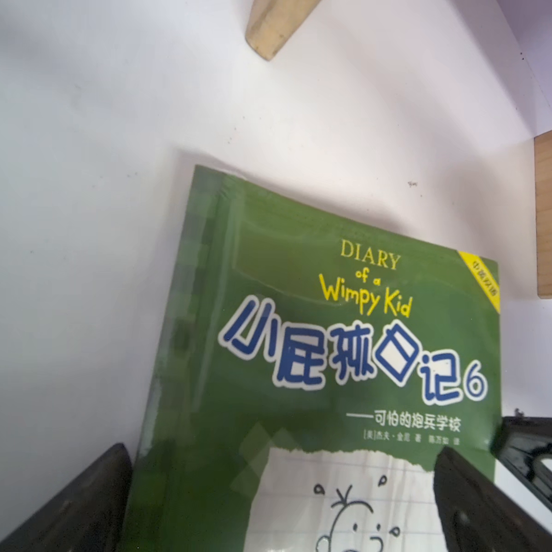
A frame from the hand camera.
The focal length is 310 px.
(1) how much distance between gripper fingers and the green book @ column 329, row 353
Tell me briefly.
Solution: The separation between the fingertips and the green book @ column 329, row 353 measures 37 mm.
